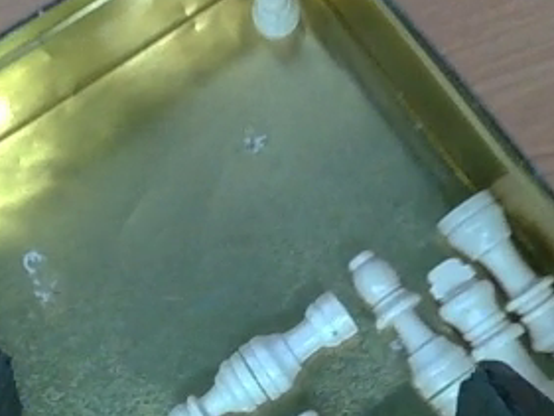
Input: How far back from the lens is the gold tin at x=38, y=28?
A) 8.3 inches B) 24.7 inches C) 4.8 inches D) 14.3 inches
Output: A
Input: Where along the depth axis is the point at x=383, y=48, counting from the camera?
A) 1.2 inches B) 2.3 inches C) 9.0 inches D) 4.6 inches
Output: C
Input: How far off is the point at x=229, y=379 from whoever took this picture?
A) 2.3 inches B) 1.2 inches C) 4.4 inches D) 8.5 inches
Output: D
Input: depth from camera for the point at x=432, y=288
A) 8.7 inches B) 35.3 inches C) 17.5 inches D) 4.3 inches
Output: A
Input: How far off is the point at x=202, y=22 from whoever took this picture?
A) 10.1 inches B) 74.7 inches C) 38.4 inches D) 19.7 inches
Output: A
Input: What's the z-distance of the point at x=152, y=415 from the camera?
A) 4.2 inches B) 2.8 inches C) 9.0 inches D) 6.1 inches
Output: C
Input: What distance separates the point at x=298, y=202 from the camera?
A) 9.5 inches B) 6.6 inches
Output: A
